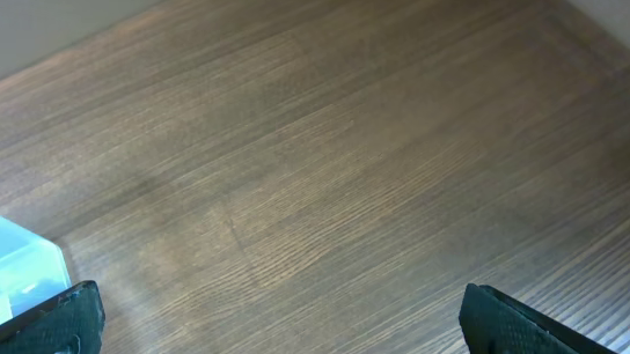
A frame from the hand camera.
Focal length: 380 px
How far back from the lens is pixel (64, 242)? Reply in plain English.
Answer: Maybe 358 mm.
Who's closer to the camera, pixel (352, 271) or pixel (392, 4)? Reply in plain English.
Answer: Pixel (352, 271) sits closer.
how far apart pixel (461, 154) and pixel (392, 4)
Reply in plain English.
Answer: Looks like 214 mm.
